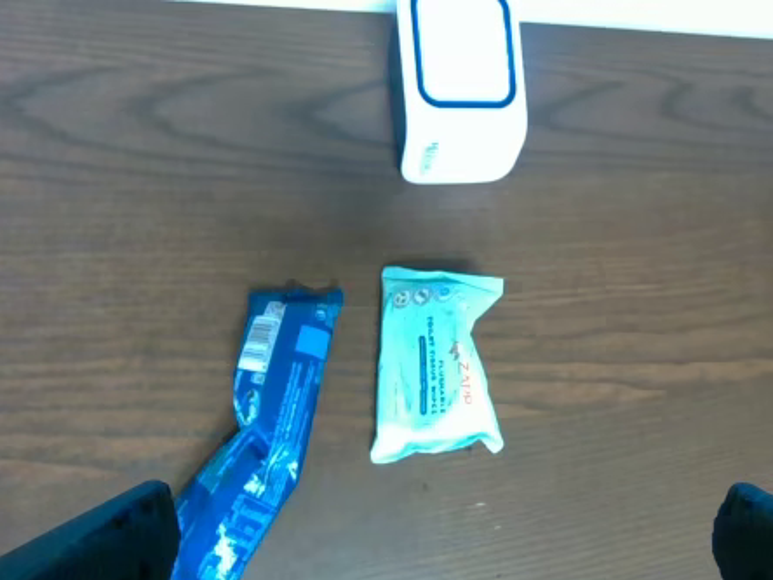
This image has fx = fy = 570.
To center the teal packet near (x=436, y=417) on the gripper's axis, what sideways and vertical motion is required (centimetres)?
left by 0.4 cm / down by 13.4 cm
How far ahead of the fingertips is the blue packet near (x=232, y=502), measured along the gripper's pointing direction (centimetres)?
15.8 cm
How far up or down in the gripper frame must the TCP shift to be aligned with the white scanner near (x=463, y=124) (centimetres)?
up by 1.9 cm
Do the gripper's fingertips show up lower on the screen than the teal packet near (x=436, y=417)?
yes
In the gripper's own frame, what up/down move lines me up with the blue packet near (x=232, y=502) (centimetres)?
down by 15.3 cm
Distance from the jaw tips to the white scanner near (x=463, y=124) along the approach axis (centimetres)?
33.3 cm
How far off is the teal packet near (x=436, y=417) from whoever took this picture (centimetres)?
34.2 cm
